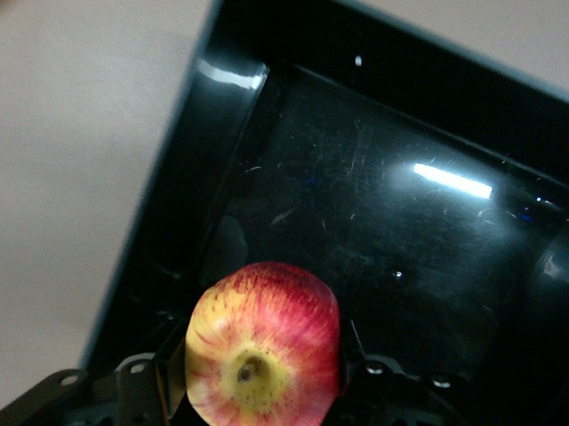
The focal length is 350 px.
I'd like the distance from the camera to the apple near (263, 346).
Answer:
0.128m.
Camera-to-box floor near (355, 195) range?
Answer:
0.254m.
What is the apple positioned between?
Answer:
The dark gripper's fingers
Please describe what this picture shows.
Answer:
A red and yellow apple is positioned at a dark gripper over a glossy black tray that rests on a pale surface.
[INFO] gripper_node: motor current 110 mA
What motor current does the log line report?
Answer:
The log line reports a motor current of 110 mA.
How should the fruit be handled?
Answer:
Gently, to avoid bruising it
